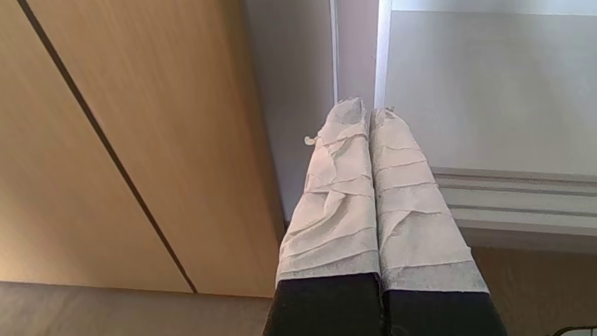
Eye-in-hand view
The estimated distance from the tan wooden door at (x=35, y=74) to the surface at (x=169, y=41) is 223 mm.
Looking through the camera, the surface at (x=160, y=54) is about 603 mm away.
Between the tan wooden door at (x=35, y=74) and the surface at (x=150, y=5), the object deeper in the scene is the tan wooden door at (x=35, y=74).
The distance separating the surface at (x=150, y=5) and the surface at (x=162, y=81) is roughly 124 mm.
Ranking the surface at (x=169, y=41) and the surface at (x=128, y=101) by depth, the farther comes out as the surface at (x=128, y=101).
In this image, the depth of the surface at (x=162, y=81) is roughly 644 mm.
